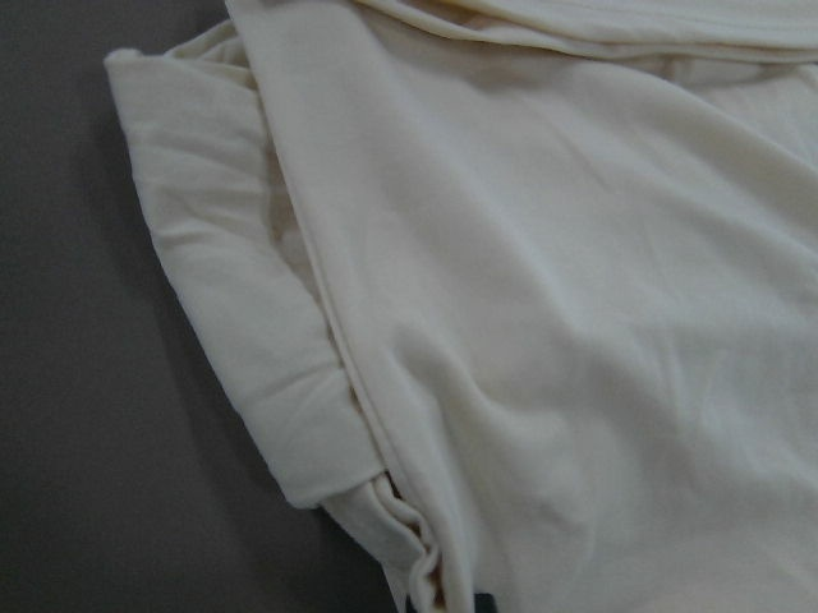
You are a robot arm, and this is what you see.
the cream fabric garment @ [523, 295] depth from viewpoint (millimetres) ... 178
